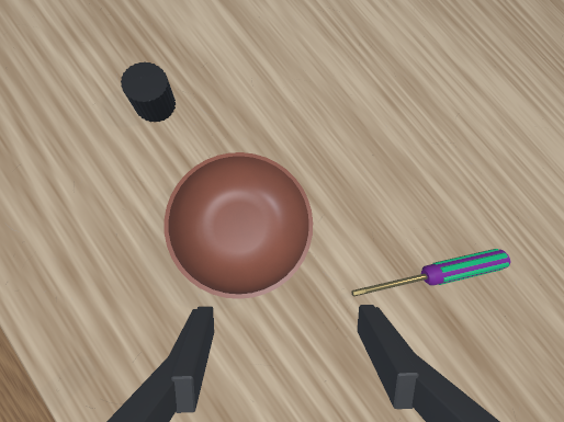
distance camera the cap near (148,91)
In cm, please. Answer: 21.5
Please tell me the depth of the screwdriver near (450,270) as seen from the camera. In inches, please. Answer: 9.3
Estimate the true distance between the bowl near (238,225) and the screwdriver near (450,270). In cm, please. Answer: 17.0
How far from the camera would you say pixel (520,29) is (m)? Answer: 0.325
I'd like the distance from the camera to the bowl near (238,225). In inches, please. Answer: 9.1
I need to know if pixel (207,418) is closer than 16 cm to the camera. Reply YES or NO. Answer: NO
